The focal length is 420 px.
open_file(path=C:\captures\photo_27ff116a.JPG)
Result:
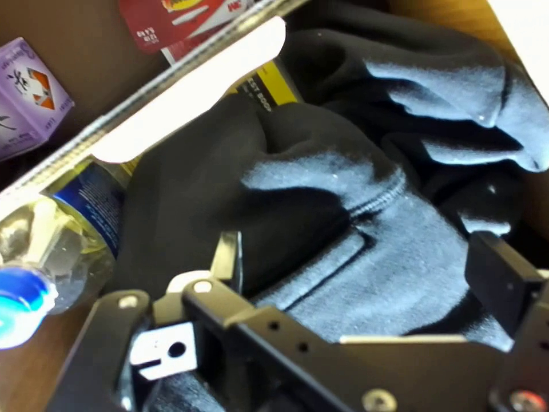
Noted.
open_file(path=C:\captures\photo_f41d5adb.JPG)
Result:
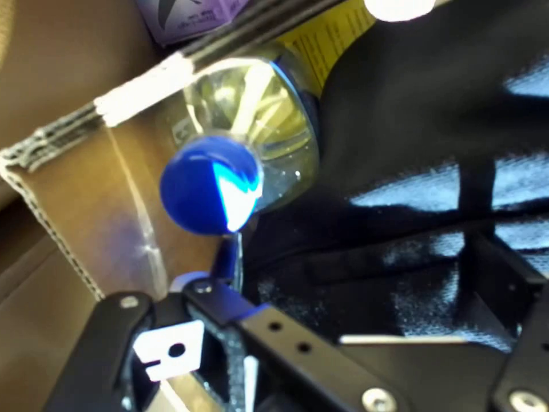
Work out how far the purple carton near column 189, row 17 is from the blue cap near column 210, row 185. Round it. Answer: 19 cm
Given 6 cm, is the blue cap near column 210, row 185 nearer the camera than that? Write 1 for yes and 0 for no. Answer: 0
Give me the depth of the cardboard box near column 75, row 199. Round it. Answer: 12 cm
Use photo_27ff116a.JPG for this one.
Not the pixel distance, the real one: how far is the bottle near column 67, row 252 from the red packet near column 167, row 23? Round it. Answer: 21 cm
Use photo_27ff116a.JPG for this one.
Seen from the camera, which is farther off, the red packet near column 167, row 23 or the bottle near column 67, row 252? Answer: The red packet
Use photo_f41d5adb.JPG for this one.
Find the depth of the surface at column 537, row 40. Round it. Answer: 15 cm
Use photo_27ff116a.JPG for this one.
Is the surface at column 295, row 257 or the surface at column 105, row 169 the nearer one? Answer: The surface at column 295, row 257
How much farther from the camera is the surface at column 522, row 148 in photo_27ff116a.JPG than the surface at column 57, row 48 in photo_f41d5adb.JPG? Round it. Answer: 7 cm
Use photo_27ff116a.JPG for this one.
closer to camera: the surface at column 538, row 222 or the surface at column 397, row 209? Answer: The surface at column 397, row 209
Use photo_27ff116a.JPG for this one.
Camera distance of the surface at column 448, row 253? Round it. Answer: 22 cm
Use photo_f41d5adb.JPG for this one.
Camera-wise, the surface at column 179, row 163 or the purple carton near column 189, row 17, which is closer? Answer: The surface at column 179, row 163
